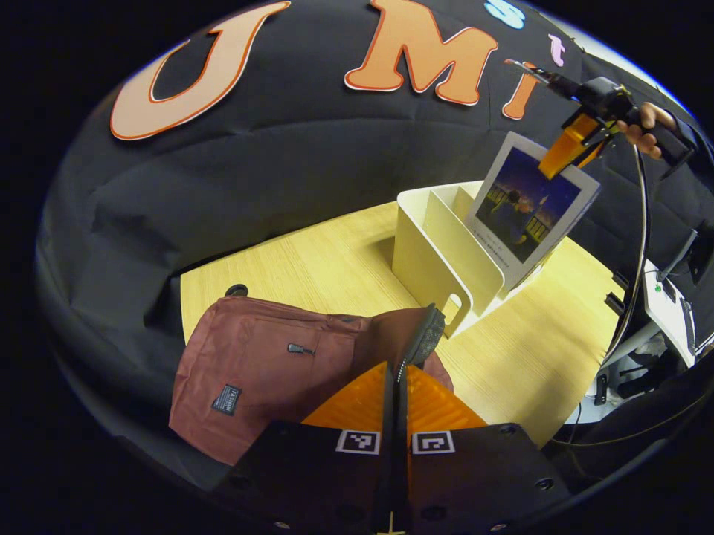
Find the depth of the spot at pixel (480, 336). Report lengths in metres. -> 0.384
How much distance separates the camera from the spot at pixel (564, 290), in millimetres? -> 443
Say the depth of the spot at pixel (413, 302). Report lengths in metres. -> 0.451
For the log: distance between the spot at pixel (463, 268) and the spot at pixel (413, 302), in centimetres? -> 12.2
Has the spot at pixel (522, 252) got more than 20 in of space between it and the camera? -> No
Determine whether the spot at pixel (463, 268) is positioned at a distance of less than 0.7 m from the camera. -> Yes
